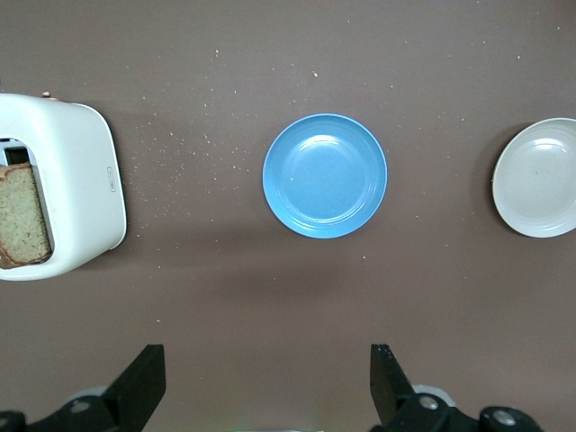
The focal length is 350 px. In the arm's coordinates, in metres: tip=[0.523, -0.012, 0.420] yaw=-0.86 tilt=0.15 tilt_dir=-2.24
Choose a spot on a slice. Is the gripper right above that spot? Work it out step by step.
Slice: pixel (24, 245)
Going straight down, the gripper lands at: (277, 199)
Error right in the image ≈ -0.280 m
Error up in the image ≈ -0.011 m
Image right, in the arm's axes = (cos(yaw), sin(yaw)) = (cos(-0.86), sin(-0.86)) = (0.652, -0.758)
Image up, in the arm's axes = (-sin(yaw), cos(yaw)) = (0.758, 0.652)
Move = error right × image right + error up × image up = -0.280 × (0.652, -0.758) + (-0.011) × (0.758, 0.652) = (-0.191, 0.205) m
New position = tip + move = (0.523, -0.012) + (-0.191, 0.205) = (0.332, 0.193) m
Length of the move = √((-0.191)² + 0.205²) = 0.280 m
Lined up (within 0.02 m)? 0.280 ≥ 0.02, so no
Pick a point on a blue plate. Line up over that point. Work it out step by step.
Blue plate: pixel (325, 175)
Going straight down, the gripper lands at: (277, 199)
Error right in the image ≈ 0.078 m
Error up in the image ≈ 0.036 m
Image right, in the arm's axes = (cos(yaw), sin(yaw)) = (cos(-0.86), sin(-0.86)) = (0.652, -0.758)
Image up, in the arm's axes = (-sin(yaw), cos(yaw)) = (0.758, 0.652)
Move = error right × image right + error up × image up = 0.078 × (0.652, -0.758) + 0.036 × (0.758, 0.652) = (0.078, -0.036) m
New position = tip + move = (0.523, -0.012) + (0.078, -0.036) = (0.601, -0.048) m
Length of the move = √(0.078² + (-0.036)²) = 0.086 m
Already lined up (within 0.02 m)? 0.086 ≥ 0.02, so no
